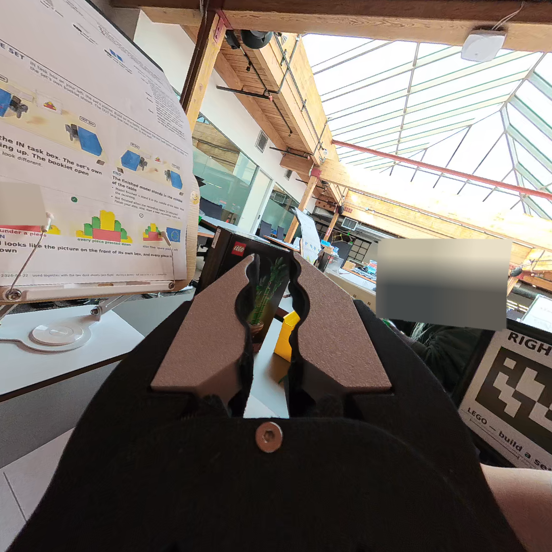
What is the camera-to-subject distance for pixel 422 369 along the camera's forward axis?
68 millimetres

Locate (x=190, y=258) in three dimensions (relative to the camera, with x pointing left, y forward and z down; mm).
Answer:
(170, 461, -35)

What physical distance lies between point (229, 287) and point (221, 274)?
339 millimetres

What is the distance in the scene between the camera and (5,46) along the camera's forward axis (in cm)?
22.2

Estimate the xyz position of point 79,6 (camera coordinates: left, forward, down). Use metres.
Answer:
(0.270, 0.318, -0.370)

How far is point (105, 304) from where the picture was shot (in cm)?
43.9

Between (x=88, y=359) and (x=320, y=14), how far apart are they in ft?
10.240

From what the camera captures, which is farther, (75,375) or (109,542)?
(75,375)

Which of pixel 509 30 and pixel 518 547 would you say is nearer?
pixel 518 547

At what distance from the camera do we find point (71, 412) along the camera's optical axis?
0.929ft

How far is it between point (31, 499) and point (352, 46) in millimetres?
5679

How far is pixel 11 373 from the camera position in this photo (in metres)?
0.294

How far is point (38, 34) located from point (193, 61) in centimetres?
335.1

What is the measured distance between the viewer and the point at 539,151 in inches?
181.39

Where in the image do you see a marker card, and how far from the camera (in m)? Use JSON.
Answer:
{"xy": [513, 397], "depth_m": 0.514}

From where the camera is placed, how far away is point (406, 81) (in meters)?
4.225

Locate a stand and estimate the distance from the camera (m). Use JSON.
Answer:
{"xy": [57, 335], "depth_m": 0.370}

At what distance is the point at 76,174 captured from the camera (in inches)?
11.06

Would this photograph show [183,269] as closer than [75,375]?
No

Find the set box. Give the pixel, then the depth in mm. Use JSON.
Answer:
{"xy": [236, 254], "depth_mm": 433}
